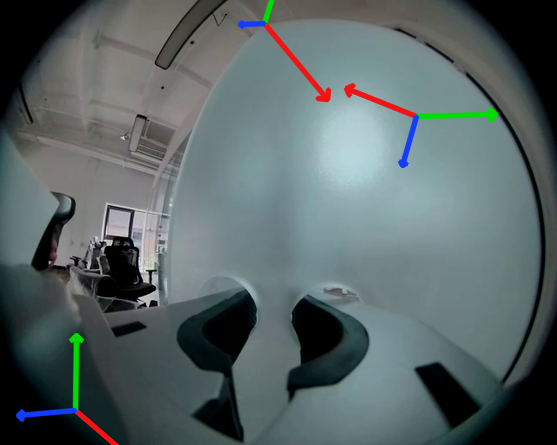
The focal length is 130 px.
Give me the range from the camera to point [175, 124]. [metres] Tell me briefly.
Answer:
The camera is separated from point [175, 124] by 2.22 meters.
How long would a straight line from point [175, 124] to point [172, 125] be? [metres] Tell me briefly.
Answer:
The segment joining point [175, 124] and point [172, 125] has a length of 0.08 meters.
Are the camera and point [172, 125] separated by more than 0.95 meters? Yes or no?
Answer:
Yes
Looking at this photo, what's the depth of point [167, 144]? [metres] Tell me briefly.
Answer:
From where the picture was taken, point [167, 144] is about 2.59 meters away.
